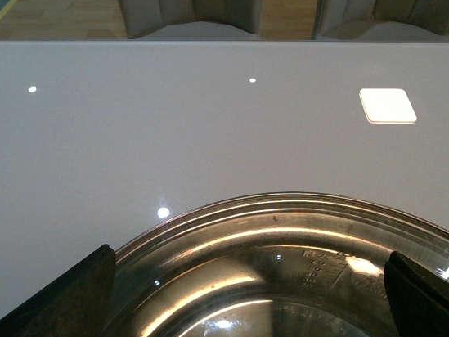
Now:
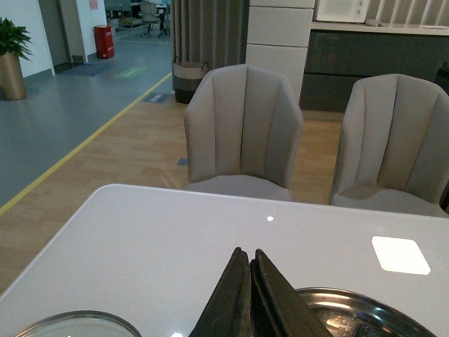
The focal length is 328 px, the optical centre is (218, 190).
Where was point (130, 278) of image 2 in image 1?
out of view
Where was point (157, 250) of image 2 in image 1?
[32, 138]
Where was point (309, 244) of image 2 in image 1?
[269, 104]
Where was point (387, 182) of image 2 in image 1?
[385, 13]
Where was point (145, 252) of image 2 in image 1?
[14, 143]
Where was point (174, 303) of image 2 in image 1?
[48, 222]
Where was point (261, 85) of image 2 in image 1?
out of view
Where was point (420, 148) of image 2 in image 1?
out of view
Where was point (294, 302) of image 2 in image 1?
on the gripper
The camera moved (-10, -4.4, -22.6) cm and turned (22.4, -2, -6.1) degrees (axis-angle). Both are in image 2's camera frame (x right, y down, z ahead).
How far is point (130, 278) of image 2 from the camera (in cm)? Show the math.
Same point in image 1: out of view, so can't triangulate
Estimated depth ≈ 57.7 cm
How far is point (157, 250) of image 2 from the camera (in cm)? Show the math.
Same point in image 1: (32, 138)
Lens distortion: small
With the camera's turn undone = (32, 138) rotated by (-22.4, 2, 6.1) degrees = (46, 249)
Parallax in x = 46 - 157 = -111 px
Pixels from centre = 46 - 218 = -172 px
Depth = (focal length × move right - pixels from centre × move ahead) / parallax = (328 × (-10) - (-172) × (-22.6)) / (-111) = (-3280 - 3887.2) / (-111) = -7167.2 / (-111) = 64.6 cm
